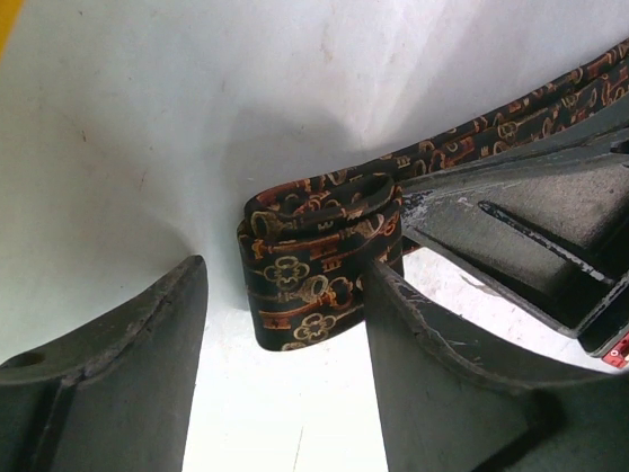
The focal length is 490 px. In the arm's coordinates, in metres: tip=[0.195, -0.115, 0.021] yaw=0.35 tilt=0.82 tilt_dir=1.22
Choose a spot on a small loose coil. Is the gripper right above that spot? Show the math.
Small loose coil: at (312, 259)
Where the gripper would land: (278, 272)
Error right in the picture ≈ 0.007 m
Error up in the picture ≈ 0.006 m
Picture right, in the arm's axes = (cos(yaw), sin(yaw)) = (cos(0.35), sin(0.35)) = (0.939, 0.343)
Picture up, in the arm's axes = (-sin(yaw), cos(yaw)) = (-0.343, 0.939)
Move = error right × picture right + error up × picture up = 0.007 × (0.939, 0.343) + 0.006 × (-0.343, 0.939) = (0.005, 0.008) m
Goal = tip + move = (0.195, -0.115) + (0.005, 0.008) = (0.200, -0.107) m
Length of the move = √(0.005² + 0.008²) = 0.009 m
Lined up (within 0.02 m)? 0.009 < 0.02, so yes
